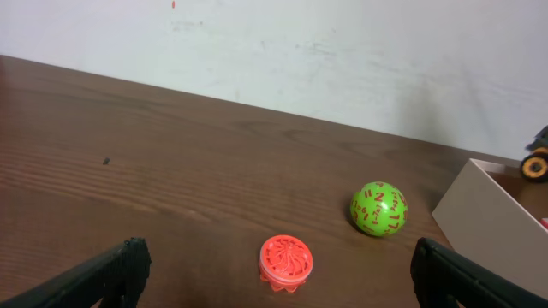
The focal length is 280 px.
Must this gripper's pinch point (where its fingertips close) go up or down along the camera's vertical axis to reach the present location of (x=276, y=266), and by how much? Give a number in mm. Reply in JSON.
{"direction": "down", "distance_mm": 70}

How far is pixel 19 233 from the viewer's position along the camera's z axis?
254 millimetres

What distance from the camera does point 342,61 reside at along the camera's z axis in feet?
1.774

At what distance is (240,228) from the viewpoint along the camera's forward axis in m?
0.316

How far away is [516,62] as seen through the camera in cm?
54.0

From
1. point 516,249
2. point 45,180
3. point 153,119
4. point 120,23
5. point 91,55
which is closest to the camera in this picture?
point 516,249

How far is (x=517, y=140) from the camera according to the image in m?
0.638

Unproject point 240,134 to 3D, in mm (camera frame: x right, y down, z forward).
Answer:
(-64, -35, 492)

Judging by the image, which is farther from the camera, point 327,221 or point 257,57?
point 257,57

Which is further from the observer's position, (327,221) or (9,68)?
(9,68)

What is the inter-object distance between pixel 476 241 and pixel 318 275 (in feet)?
0.648

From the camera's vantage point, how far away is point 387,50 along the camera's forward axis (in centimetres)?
52.8

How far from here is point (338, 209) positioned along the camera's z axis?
38.0cm

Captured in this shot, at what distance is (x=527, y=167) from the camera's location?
1.143 ft

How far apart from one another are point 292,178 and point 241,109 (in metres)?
0.228

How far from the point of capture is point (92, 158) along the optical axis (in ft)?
1.177

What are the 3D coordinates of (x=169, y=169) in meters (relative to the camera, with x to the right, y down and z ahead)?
(-0.144, 0.020, 0.373)

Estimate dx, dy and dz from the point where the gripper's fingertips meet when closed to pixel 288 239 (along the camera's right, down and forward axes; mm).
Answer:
(13, 53, 189)

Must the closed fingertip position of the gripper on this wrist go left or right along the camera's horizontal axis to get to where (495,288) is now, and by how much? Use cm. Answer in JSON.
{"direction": "right", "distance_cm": 5.0}

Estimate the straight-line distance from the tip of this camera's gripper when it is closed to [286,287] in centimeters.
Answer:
18.0

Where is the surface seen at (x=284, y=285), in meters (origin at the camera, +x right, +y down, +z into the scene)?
(0.008, 0.119, 0.252)

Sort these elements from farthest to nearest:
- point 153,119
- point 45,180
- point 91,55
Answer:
1. point 91,55
2. point 153,119
3. point 45,180

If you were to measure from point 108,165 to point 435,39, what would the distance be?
1.927ft

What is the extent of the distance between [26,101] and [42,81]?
8.4 cm

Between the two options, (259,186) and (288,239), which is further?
(259,186)

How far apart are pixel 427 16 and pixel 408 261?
1.404ft

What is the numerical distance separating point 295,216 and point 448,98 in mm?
455
